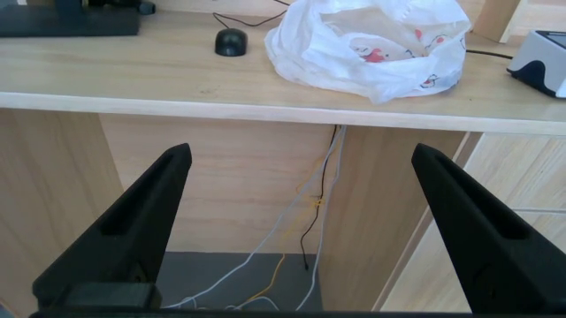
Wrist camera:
* **Euclidean distance the bag at (376, 49) to the mouse at (231, 47):** 0.223 m
* **the mouse at (231, 47) breadth:** 0.047 m
* **camera depth of the mouse at (231, 47):** 0.439 m
